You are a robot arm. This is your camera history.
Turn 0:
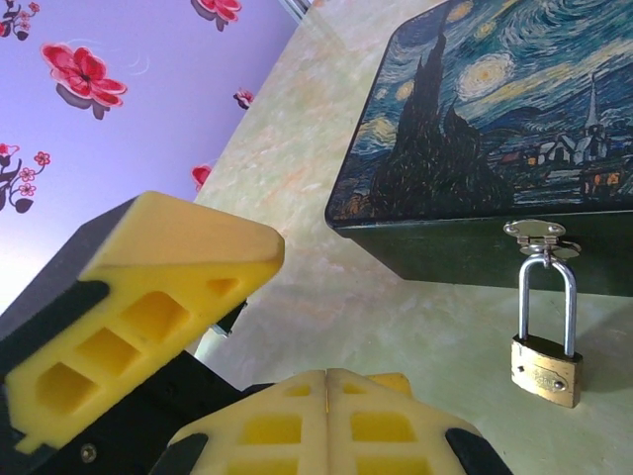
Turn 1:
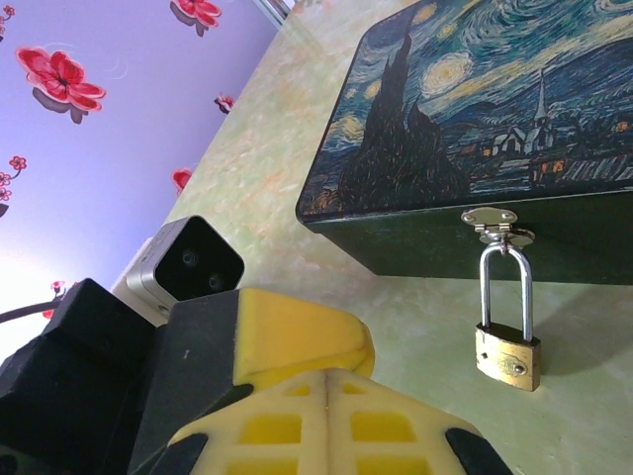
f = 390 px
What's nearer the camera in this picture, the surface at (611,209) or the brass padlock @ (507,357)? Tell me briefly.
Looks like the surface at (611,209).
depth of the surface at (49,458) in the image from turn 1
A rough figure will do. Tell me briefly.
107 millimeters, roughly.
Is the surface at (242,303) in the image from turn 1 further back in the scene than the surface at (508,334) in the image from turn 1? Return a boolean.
false
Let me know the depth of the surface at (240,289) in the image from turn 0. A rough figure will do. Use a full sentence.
The surface at (240,289) in the image from turn 0 sits about 82 millimeters away.
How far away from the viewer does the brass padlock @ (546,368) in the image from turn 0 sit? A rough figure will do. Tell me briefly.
It's 179 millimeters away.
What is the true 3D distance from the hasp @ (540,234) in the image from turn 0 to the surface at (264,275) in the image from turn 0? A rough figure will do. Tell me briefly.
Around 126 millimeters, point to point.
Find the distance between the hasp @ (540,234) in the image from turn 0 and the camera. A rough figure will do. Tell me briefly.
Somewhere near 156 millimeters.
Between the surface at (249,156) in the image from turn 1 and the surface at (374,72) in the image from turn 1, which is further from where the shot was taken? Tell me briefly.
Farther: the surface at (249,156) in the image from turn 1
